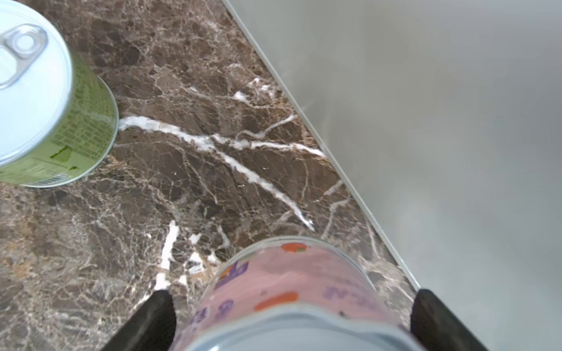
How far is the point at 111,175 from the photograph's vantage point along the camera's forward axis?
0.627ft

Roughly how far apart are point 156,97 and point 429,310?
0.624 ft

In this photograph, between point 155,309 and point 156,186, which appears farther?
point 156,186

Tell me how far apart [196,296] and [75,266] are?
2.80 inches

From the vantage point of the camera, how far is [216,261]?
196 mm

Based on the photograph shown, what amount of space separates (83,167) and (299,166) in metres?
0.133

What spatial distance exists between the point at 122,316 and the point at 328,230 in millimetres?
132

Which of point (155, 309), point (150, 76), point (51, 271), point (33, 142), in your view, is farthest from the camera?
point (150, 76)

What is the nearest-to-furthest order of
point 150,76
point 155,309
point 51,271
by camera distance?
point 155,309 < point 51,271 < point 150,76

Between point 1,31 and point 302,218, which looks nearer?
point 1,31

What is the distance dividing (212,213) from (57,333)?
9.9 centimetres

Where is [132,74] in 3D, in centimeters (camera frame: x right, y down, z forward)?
(-10.1, -6.5, 20.0)

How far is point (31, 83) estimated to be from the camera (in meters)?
0.134

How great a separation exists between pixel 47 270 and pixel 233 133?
12.9cm

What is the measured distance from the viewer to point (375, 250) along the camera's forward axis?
21.4cm

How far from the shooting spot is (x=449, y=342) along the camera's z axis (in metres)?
0.076

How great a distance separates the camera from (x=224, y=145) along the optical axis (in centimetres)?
20.5

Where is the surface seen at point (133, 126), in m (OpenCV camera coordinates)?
(-0.096, -0.031, 0.197)

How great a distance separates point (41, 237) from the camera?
0.181m

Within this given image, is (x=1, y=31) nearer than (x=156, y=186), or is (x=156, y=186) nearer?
(x=1, y=31)

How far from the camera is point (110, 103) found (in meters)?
0.184

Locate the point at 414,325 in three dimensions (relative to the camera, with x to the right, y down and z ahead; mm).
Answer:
(41, 42, 96)

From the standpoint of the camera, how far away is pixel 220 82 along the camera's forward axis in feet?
0.689
